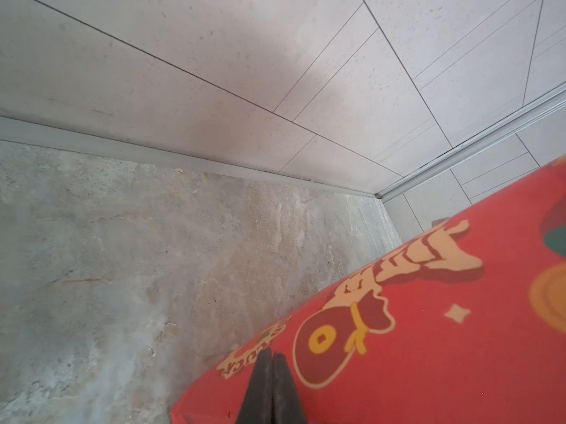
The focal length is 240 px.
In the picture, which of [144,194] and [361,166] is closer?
[144,194]

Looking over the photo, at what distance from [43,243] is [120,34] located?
5.69 inches

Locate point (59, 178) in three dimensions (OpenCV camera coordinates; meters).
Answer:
(-0.150, -0.021, 0.152)

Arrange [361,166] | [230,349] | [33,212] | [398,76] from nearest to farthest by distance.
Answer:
[33,212] < [230,349] < [398,76] < [361,166]

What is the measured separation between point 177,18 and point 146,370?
9.07 inches

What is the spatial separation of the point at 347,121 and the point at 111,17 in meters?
0.294

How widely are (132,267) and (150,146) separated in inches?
4.90

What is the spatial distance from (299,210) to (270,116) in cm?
12.5

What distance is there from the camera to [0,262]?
0.379 ft

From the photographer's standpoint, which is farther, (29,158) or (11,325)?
(29,158)

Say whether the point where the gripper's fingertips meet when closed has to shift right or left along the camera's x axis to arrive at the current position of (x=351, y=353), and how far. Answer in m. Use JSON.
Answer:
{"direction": "right", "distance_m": 0.029}

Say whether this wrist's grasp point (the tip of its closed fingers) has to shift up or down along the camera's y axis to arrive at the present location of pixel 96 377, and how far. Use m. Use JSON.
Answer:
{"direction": "down", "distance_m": 0.032}

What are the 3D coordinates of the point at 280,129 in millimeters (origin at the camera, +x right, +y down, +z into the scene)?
(-5, -103, 322)

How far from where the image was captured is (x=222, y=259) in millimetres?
216

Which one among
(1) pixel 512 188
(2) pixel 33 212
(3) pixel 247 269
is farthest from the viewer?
(3) pixel 247 269

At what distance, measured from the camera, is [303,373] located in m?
0.089

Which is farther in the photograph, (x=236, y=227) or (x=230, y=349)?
(x=236, y=227)

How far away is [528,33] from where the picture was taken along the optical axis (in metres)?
0.336

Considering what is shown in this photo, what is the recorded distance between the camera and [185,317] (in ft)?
0.559

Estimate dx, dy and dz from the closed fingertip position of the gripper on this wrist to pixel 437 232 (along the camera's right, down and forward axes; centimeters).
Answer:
(7.2, -4.6, 1.3)

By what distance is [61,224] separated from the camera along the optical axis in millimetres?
141

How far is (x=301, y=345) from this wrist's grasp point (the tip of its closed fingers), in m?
0.016

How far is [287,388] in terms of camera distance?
6.9 cm

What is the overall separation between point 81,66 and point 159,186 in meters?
0.095

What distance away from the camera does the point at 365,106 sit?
347 millimetres

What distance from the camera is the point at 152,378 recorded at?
141 mm

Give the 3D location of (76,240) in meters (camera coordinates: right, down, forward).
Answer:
(-0.132, 0.017, 0.143)
